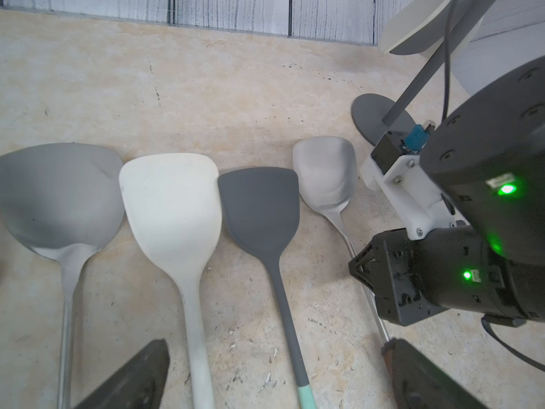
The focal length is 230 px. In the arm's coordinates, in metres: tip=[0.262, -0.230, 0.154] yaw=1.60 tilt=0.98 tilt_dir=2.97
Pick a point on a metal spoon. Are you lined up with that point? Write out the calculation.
Metal spoon: at (323, 155)
Spot straight below the gripper: (231, 346)
Gap right in the picture ≈ 0.100 m
Gap up in the picture ≈ 0.205 m
Picture right, in the arm's axes = (cos(yaw), sin(yaw)) = (cos(1.60), sin(1.60)) = (-0.029, 1.000)
Picture up, in the arm's axes = (-sin(yaw), cos(yaw)) = (-1.000, -0.029)
Move = gap right × picture right + gap up × picture up = 0.100 × (-0.029, 1.000) + 0.205 × (-1.000, -0.029) = (-0.208, 0.094) m
New position = tip + move = (0.262, -0.230) + (-0.208, 0.094) = (0.054, -0.136) m
Distance to move = √((-0.208)² + 0.094²) = 0.228 m
Lined up (within 0.02 m)? 0.228 ≥ 0.02, so no
